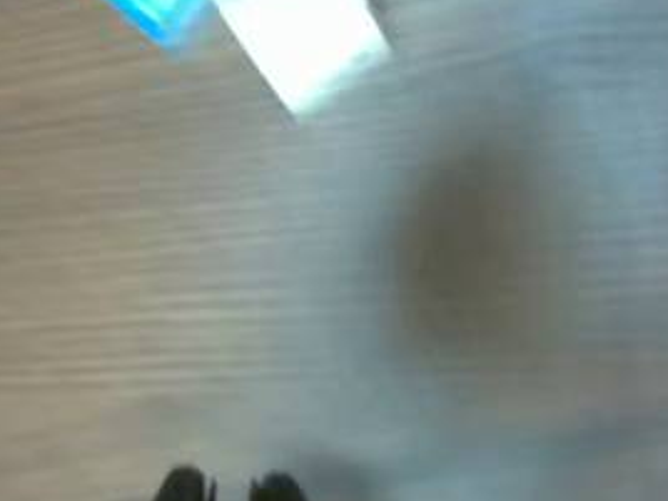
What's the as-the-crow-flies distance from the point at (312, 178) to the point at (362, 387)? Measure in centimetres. 6 cm
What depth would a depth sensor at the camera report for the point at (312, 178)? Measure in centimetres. 23 cm
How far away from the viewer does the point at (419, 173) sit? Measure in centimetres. 23 cm
